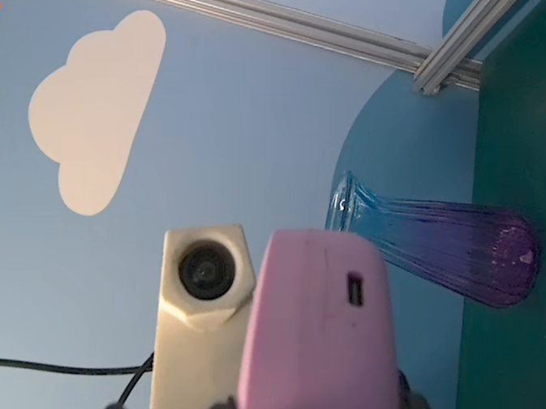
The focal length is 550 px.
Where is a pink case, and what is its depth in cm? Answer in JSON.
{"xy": [321, 377], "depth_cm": 8.5}
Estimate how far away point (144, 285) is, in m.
0.747
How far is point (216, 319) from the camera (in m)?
0.200
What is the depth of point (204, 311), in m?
0.200
